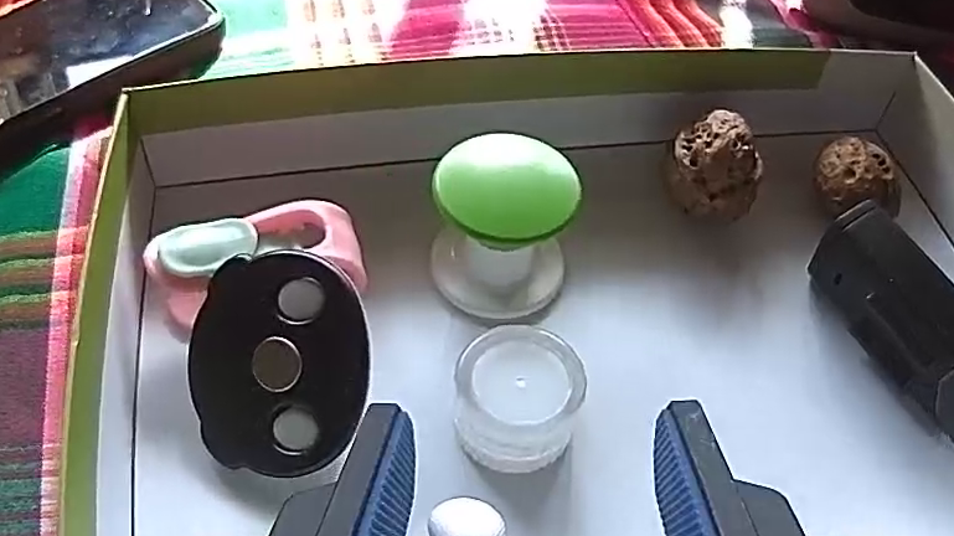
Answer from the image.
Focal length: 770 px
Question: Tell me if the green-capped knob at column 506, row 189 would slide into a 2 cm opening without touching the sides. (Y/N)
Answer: N

